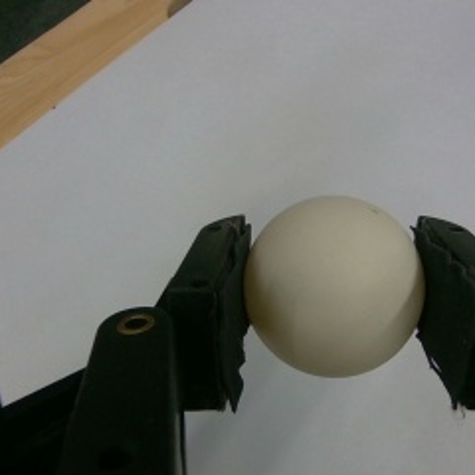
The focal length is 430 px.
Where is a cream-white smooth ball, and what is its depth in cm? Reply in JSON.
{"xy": [333, 272], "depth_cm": 8.0}
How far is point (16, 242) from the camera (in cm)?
24.6
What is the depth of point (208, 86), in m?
0.30
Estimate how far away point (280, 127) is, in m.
0.28
